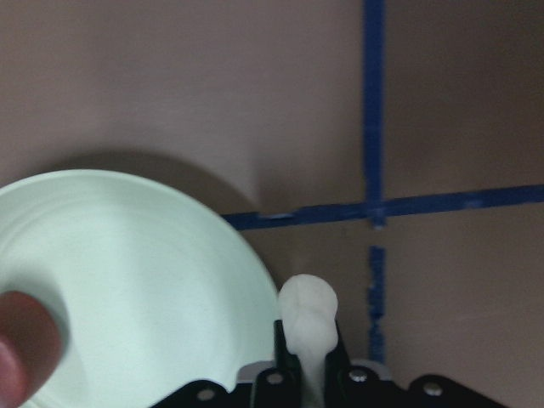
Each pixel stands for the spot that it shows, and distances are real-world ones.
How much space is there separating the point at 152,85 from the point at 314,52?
83 millimetres

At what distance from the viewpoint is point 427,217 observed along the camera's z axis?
8.49 inches

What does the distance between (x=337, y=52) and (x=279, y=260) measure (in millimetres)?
115

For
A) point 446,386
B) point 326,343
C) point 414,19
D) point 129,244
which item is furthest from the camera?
point 129,244

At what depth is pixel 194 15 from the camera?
19.2 centimetres

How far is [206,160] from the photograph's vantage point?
21.1 cm

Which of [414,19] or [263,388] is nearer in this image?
[263,388]

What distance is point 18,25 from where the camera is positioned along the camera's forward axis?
0.641 feet

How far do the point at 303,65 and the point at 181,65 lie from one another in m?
0.06

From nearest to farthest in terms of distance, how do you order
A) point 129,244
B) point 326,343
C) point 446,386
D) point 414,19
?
point 446,386
point 326,343
point 414,19
point 129,244

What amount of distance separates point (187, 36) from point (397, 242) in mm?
155

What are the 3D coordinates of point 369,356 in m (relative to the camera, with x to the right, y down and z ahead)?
(0.058, 0.092, 0.240)

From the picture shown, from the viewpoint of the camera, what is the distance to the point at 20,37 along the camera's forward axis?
0.20 meters

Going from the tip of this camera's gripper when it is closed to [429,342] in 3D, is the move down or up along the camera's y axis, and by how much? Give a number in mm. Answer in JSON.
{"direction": "down", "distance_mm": 25}

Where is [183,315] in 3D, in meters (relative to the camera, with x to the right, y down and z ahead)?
(-0.054, 0.065, 0.232)

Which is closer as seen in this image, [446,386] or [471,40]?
[446,386]

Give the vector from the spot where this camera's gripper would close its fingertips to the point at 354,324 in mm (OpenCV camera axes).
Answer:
(36, 13, 74)

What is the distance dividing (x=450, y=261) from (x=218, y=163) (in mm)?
140

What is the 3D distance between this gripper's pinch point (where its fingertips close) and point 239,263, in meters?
0.06

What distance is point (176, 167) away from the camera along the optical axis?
0.21 meters

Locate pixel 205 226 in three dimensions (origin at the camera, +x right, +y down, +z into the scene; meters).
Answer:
(-0.036, 0.011, 0.205)

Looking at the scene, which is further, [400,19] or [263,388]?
[400,19]

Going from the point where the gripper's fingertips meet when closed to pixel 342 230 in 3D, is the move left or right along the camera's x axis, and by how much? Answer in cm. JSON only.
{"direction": "right", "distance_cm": 2.6}

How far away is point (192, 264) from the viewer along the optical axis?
0.729ft

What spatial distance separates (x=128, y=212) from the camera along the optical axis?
213 mm

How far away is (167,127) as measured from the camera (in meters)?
0.21

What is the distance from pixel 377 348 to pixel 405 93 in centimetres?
14.9
